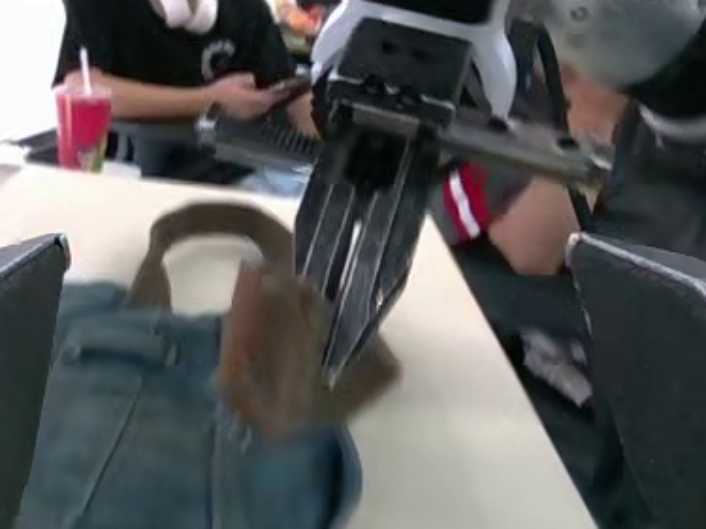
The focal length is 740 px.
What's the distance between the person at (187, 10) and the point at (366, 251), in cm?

About 133.7 cm

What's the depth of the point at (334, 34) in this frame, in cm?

About 24.5 cm

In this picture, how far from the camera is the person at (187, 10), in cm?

About 140.6 cm

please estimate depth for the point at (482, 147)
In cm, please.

About 22.0 cm

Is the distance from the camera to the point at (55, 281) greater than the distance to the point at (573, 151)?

No

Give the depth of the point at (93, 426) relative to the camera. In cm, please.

About 32.2 cm

